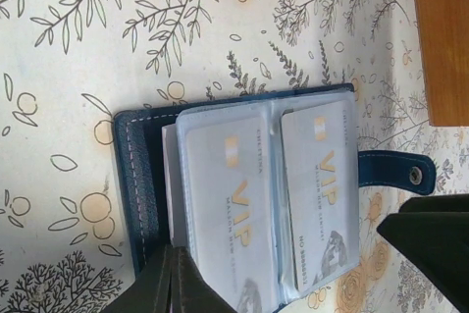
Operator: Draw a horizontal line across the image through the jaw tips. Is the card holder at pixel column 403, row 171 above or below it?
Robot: Above
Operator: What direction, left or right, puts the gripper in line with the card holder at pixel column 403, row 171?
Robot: Right
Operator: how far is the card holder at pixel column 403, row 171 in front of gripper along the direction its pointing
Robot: 0.076 metres
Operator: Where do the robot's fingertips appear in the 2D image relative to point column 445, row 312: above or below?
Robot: Above
